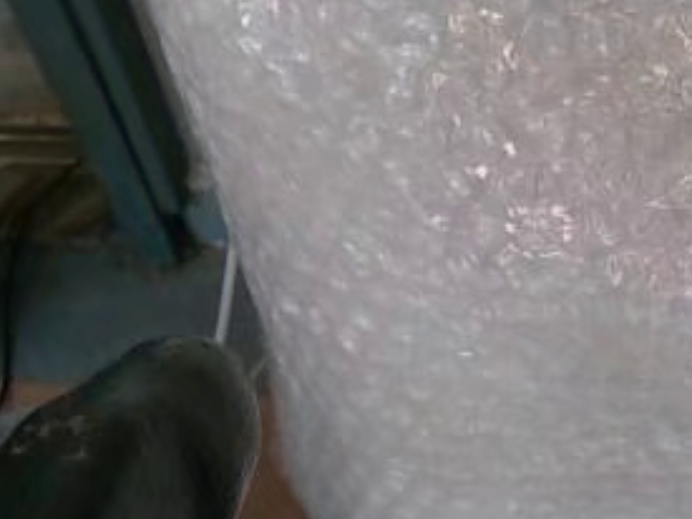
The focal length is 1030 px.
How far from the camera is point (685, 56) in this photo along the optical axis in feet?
0.608

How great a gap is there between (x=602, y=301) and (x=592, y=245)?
1.6 centimetres

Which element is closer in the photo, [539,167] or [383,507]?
[539,167]

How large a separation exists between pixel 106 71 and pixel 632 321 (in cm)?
76.1

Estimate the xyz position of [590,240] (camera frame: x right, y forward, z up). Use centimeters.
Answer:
(5.3, 21.6, 0.4)

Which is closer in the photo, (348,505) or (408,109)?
(408,109)

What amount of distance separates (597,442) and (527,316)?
0.045 m

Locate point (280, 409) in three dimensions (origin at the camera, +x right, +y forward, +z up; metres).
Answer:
(-0.019, 0.325, -0.047)

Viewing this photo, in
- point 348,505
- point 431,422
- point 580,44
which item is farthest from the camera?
point 348,505

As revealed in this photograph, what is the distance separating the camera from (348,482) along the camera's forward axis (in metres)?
0.309

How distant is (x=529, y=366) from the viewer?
0.802 ft

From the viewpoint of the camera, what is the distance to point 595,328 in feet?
0.758

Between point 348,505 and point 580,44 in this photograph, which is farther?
point 348,505

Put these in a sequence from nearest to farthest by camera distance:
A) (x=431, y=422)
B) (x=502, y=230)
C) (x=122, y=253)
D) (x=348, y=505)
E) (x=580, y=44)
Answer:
1. (x=580, y=44)
2. (x=502, y=230)
3. (x=431, y=422)
4. (x=348, y=505)
5. (x=122, y=253)

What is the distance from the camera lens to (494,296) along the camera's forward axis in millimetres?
233

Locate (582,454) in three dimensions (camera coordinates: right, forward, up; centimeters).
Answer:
(6.2, 25.9, -5.1)

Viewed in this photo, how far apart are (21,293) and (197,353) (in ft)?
3.232

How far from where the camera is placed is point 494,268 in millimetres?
228

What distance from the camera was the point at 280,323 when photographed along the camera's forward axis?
28.0 cm

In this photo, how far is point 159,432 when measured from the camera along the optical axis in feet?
0.272

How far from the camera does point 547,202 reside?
0.701ft

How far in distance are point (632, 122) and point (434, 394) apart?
95 mm

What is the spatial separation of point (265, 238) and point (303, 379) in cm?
5.0
